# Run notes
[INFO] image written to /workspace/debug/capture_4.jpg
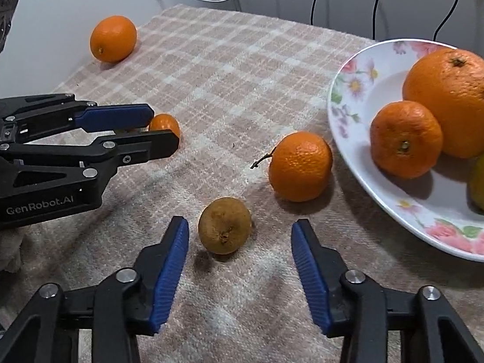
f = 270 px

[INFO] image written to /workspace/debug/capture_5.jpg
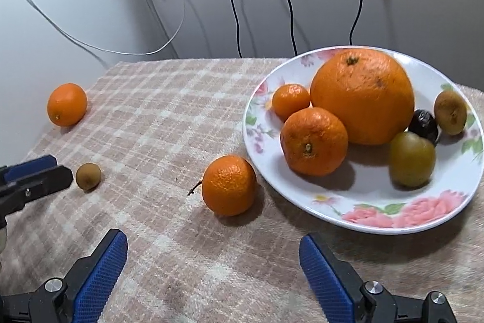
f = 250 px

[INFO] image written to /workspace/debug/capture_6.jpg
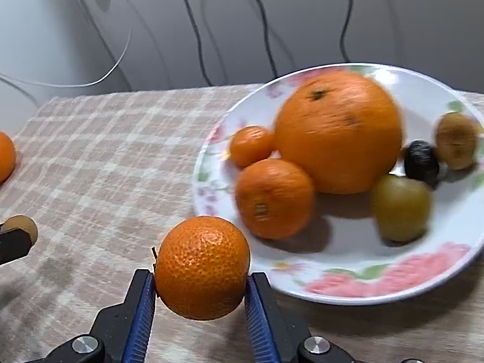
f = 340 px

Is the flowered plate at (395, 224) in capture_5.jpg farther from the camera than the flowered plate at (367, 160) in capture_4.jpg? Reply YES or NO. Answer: NO.
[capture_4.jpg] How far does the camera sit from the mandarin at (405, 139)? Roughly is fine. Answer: Approximately 10 centimetres.
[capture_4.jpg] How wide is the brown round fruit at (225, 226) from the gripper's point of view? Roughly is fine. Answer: Approximately 3 centimetres.
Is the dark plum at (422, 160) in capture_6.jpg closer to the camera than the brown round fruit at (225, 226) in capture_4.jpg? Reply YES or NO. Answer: NO.
